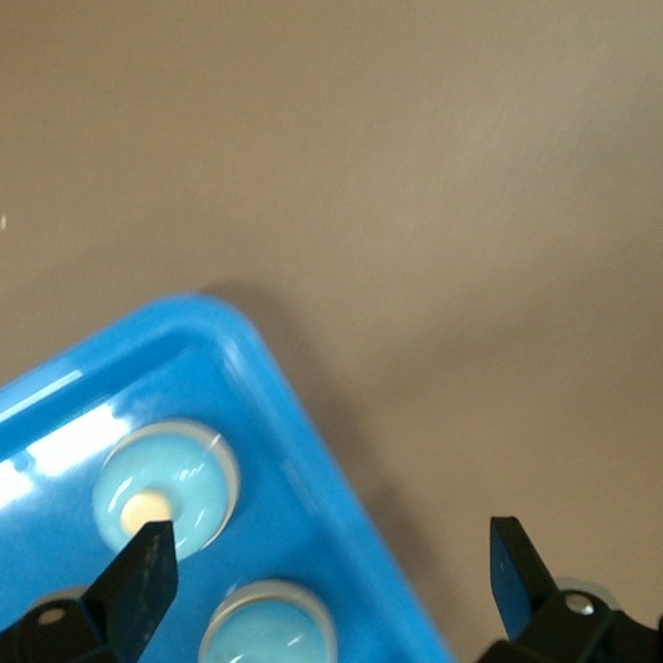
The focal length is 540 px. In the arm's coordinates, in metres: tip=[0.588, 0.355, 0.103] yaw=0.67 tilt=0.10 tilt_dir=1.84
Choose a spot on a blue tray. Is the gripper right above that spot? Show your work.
Blue tray: at (13, 463)
Spot straight below the gripper: (335, 464)
Offset right in the picture: about -0.156 m
Offset up in the picture: about -0.002 m
Picture right, in the arm's axes = (cos(yaw), sin(yaw)) = (cos(0.67), sin(0.67)) = (0.784, 0.621)
Picture up, in the arm's axes = (-sin(yaw), cos(yaw)) = (-0.621, 0.784)
Move = offset right * picture right + offset up * picture up = -0.156 * (0.784, 0.621) + (-0.002) * (-0.621, 0.784) = (-0.121, -0.098) m
Goal = tip + move = (0.588, 0.355) + (-0.121, -0.098) = (0.467, 0.257) m
Distance to move = sqrt((-0.121)^2 + (-0.098)^2) = 0.156 m
Lined up (within 0.02 m)? 0.156 >= 0.02, so no
